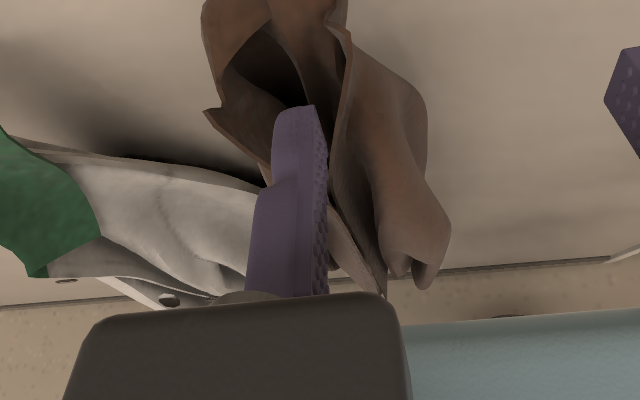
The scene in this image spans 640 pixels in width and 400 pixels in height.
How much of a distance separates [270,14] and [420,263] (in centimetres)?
58.3

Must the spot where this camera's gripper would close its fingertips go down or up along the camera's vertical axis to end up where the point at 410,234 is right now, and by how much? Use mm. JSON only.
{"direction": "down", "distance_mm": 53}

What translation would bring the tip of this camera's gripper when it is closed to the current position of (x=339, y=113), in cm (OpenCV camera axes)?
(0.9, -2.5, 10.7)

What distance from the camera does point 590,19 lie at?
0.342m

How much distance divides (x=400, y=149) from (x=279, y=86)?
0.103 meters

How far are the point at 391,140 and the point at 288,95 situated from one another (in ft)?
0.332

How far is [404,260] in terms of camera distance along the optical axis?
0.649 metres

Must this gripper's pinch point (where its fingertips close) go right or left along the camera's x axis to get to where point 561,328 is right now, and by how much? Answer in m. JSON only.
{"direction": "right", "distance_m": 0.029}

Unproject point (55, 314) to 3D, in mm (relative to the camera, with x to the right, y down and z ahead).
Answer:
(-1238, 536, 1978)

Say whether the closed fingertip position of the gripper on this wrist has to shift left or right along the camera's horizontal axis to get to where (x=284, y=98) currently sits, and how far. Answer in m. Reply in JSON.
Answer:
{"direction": "left", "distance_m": 0.030}

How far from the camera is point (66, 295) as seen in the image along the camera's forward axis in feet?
5.680

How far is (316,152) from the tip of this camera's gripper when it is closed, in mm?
16

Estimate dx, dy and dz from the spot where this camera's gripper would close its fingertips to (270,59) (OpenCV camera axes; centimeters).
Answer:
(-3.3, -7.1, 15.9)

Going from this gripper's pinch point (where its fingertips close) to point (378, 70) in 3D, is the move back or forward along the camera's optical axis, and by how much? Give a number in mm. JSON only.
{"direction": "forward", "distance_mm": 148}

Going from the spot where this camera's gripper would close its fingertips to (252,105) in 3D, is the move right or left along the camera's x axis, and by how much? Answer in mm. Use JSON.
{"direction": "left", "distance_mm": 38}

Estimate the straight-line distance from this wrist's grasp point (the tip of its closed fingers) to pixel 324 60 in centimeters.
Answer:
13.6

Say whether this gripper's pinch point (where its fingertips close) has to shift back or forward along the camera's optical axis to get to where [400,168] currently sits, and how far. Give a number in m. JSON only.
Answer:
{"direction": "forward", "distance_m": 0.198}

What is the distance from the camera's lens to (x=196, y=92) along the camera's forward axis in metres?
0.410

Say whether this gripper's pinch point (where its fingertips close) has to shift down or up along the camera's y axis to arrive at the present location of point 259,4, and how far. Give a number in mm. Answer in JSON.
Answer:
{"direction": "up", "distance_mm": 69}

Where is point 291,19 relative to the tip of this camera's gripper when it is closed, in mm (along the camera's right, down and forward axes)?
(-15, -66, 86)
